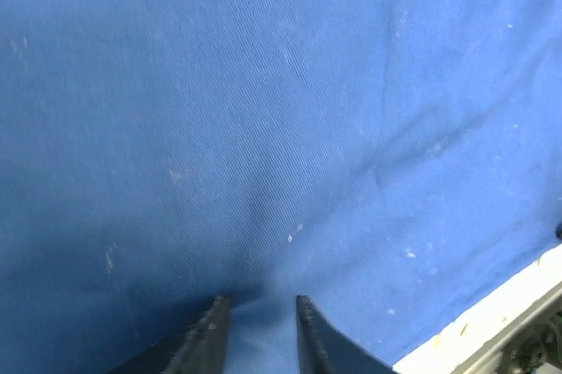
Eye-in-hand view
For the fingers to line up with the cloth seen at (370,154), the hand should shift 4 centimetres right.
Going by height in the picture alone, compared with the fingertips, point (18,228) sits higher.
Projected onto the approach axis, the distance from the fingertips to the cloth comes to 4 centimetres.
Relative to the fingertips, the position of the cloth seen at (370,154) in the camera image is higher.
